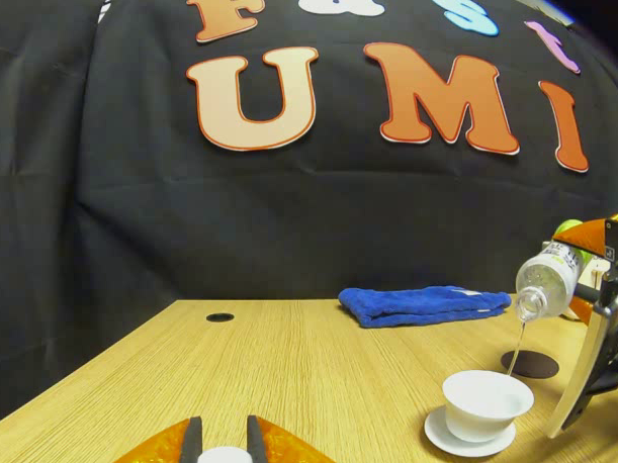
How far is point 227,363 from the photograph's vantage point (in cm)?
40.1

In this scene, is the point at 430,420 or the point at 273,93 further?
the point at 273,93

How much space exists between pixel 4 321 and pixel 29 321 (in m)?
0.06

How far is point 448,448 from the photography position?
196 millimetres

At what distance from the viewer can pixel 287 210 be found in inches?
29.48

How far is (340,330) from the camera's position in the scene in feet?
1.86

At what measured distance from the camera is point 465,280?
2.485 feet

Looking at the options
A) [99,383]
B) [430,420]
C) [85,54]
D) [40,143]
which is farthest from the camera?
[85,54]

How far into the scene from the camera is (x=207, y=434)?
226 millimetres

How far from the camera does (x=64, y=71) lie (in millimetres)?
579

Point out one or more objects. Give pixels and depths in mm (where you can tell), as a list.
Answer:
- folded blue cloth (422, 304): 609 mm
- clear water bottle (548, 278)
- wooden table (280, 372): 385 mm
- coaster (533, 365)
- open white teacup (487, 403)

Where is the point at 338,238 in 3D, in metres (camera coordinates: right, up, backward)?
(0.069, -0.016, -0.753)

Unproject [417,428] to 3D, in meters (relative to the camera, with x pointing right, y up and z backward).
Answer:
(0.122, -0.204, -0.251)

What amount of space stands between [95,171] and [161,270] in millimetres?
354

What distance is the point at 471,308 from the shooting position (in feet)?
2.01

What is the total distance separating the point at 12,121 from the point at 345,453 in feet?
2.71

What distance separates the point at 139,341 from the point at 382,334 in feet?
1.40

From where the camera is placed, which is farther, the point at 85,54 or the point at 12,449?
the point at 85,54
